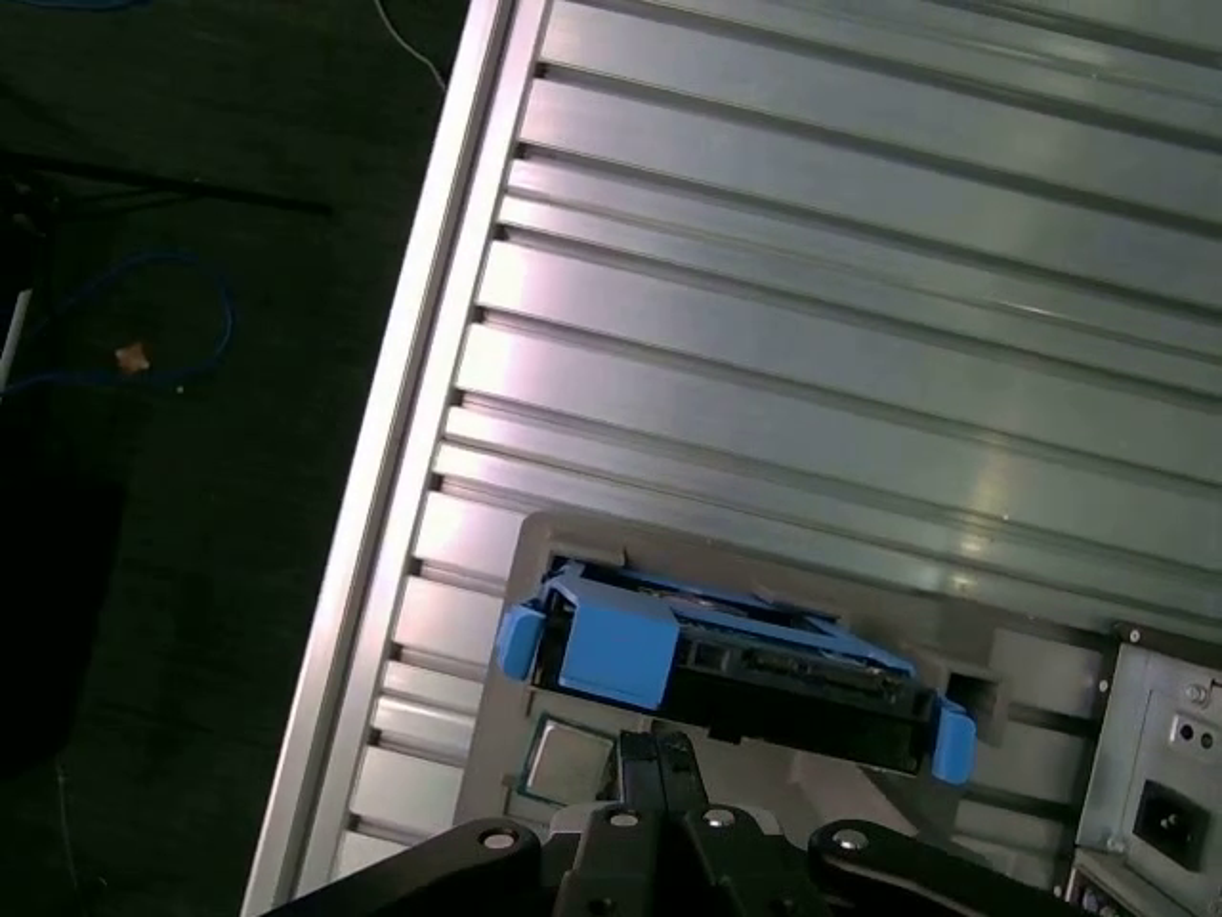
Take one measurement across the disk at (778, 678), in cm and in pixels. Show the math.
Real size ≈ 11.5 cm
Edge pixels: (509, 611), (974, 727)
Size in the image = √((974 − 509)² + (727 − 611)²) = 479 px
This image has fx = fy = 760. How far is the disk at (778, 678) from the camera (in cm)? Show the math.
Distance = focal length × real size / size in the image = 760 × 11.5 / 479 = 18.2 cm
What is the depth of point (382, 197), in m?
1.185
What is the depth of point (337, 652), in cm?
34.1
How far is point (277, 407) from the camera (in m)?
1.170
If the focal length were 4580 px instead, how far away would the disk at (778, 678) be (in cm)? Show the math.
Distance = focal length × real size / size in the image = 4580 × 11.5 / 479 = 110.0 cm
